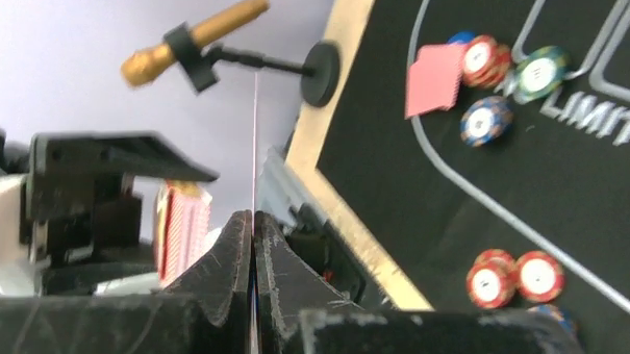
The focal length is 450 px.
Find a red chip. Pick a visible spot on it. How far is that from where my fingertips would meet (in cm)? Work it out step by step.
Where the fingertips would meet: at (252, 243), depth ≈ 14.8 cm
Red chip: at (539, 271), depth ≈ 35.8 cm
Ahead = object depth - fingertip depth = 35.8 - 14.8 = 21.0 cm
Right of the fingertips ≈ 22.7 cm
Down from the fingertips ≈ 6.0 cm
Distance = √(ahead² + right² + down²) = √(21.0² + 22.7² + 6.0²) = 31.5 cm
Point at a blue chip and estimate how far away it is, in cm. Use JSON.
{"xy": [462, 38], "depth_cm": 46.3}
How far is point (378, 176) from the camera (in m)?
0.576
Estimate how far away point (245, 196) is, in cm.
93.4
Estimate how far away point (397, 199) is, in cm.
53.6
